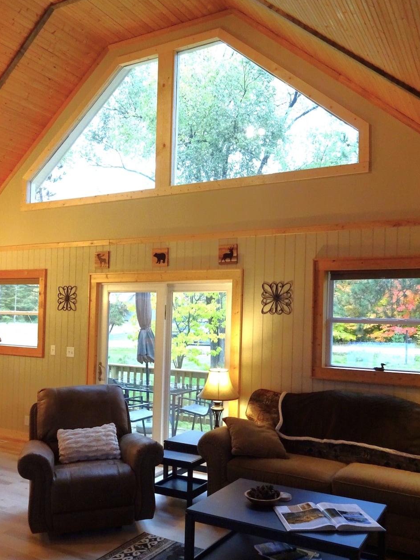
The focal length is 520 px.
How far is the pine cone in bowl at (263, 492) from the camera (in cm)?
300.0
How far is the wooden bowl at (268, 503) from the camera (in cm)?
293.0
